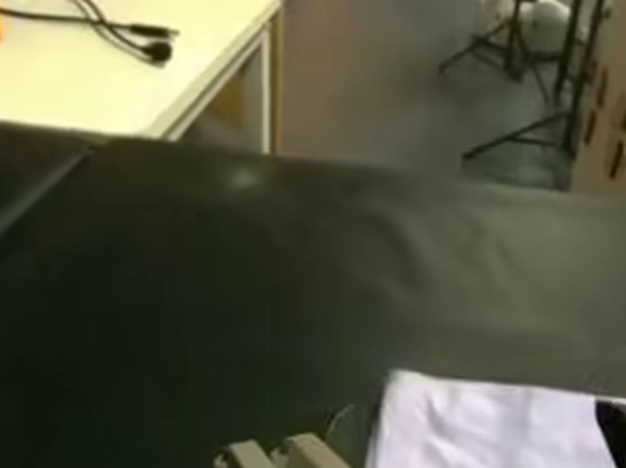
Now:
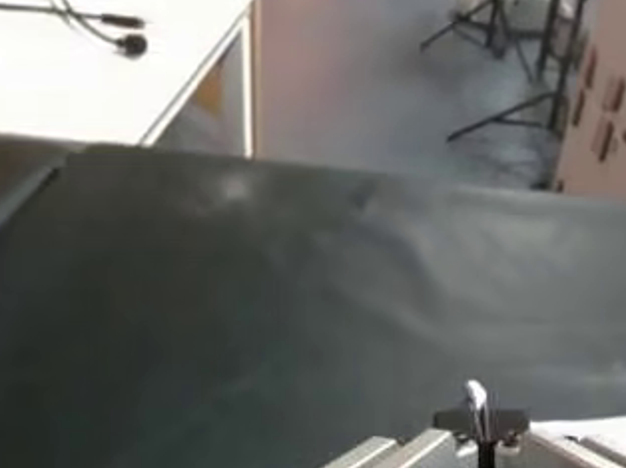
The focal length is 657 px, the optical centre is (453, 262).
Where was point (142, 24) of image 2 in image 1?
[167, 34]
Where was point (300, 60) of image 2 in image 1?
[321, 79]
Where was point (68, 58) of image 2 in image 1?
[99, 63]
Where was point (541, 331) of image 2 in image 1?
[520, 309]
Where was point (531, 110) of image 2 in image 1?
[545, 130]
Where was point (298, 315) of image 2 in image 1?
[296, 288]
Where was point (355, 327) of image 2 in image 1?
[348, 299]
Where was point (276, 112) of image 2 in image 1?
[296, 128]
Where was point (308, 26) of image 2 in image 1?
[330, 47]
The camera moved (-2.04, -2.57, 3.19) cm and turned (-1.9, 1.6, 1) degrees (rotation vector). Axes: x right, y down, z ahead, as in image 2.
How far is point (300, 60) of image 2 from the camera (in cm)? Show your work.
Same point in image 1: (321, 79)
Lens distortion: small
Without the rotation = (321, 79) rotated by (1.9, -1.6, -1) degrees = (297, 57)
Shift in x = 297 - 300 = -3 px, too small to triangulate
Depth by eye ≈ 301.0 cm
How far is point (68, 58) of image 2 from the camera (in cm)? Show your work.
Same point in image 1: (99, 63)
Lens distortion: small
Without the rotation = (99, 63) rotated by (1.9, -1.6, -1) degrees = (67, 42)
Shift in y = 42 - 58 = -16 px
Pixels from centre = 42 - 262 = -220 px
Depth = (focal length · move down - pixels from centre · move ahead) / shift = (657 · (-2.57) - (-220) · 3.19) / (-16) = (-1688.49 - (-701.8)) / (-16) = -986.69 / (-16) = 61.7 cm
